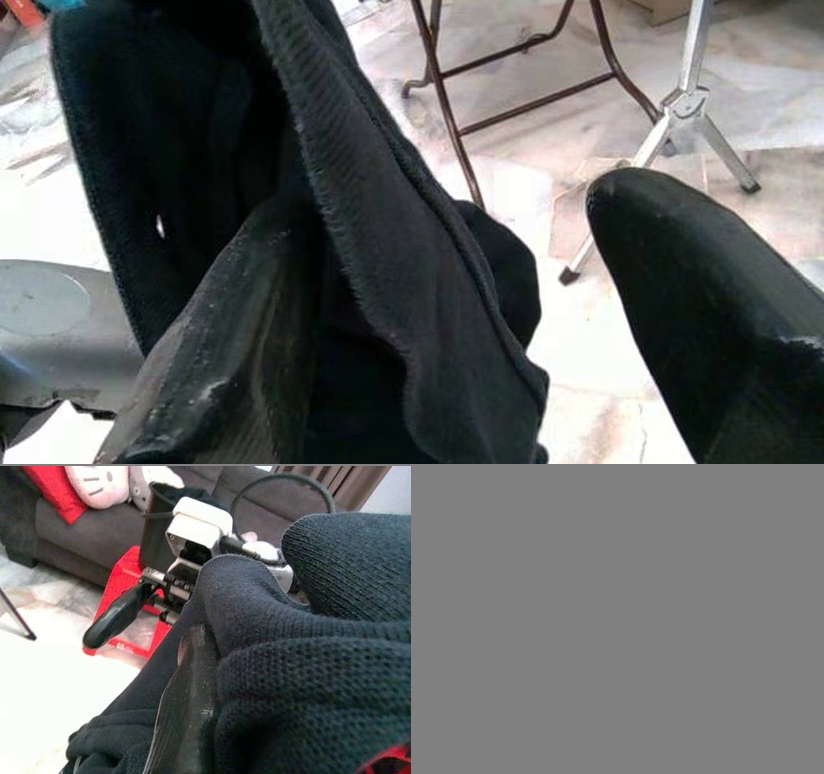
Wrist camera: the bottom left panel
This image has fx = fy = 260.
What's the camera's distance to the red stool seen at (122,580) in cm? Roughly is fine. 85
What's the camera's distance to the grey sofa seen at (76,530) in cm? Roughly is fine. 106
What's the camera's distance to pixel (375,634) in cm? Roughly is fine. 6
